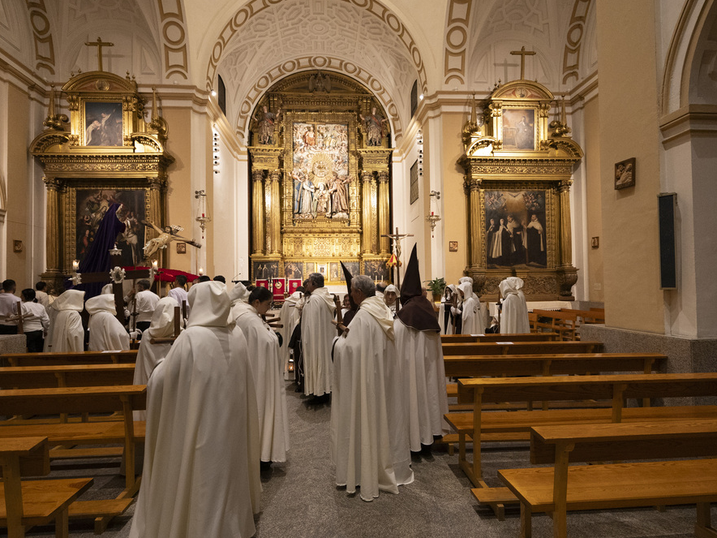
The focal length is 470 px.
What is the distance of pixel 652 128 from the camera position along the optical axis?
16.0 feet

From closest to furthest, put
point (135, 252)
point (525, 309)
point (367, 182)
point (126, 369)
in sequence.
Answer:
1. point (126, 369)
2. point (525, 309)
3. point (135, 252)
4. point (367, 182)

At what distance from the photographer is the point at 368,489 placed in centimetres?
339

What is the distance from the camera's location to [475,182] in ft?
41.5

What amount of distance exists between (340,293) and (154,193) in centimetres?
755

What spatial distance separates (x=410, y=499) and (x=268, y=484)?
1.16 metres

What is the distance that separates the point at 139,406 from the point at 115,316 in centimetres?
353

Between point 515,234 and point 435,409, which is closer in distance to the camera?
point 435,409

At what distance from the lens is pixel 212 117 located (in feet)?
44.8

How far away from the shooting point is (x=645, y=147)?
502cm

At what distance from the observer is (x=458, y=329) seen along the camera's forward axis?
10439 millimetres

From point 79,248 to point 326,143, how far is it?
1044 centimetres

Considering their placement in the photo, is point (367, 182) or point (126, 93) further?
point (367, 182)

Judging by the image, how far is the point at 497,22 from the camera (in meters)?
13.3

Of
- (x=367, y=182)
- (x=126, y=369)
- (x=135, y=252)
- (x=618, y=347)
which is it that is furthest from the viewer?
(x=367, y=182)

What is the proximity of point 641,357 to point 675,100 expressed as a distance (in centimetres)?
253

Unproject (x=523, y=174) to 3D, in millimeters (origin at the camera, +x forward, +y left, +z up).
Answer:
(13005, -4479, 2572)

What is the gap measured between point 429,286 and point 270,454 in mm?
8303

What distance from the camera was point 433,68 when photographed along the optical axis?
13.0 m

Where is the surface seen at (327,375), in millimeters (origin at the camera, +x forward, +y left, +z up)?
(6375, 426, -1438)

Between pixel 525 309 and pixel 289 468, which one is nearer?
pixel 289 468

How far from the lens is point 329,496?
350cm

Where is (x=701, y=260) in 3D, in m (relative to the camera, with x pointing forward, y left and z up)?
(4.51, -3.23, 0.07)
